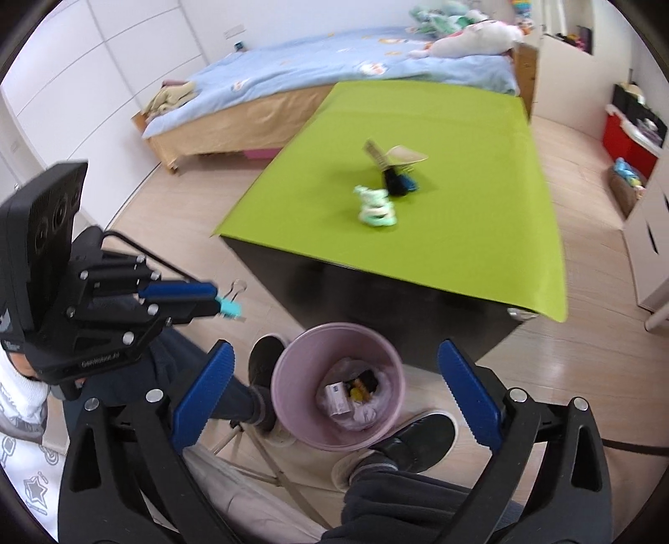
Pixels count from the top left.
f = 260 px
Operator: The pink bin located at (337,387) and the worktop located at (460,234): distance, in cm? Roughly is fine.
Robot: The distance of the pink bin located at (337,387) from the worktop located at (460,234) is about 39 cm.
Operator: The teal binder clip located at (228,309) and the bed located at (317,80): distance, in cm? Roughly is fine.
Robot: The distance of the teal binder clip located at (228,309) from the bed located at (317,80) is about 76 cm.
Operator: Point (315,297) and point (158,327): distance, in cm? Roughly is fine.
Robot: The distance of point (315,297) from point (158,327) is about 27 cm.
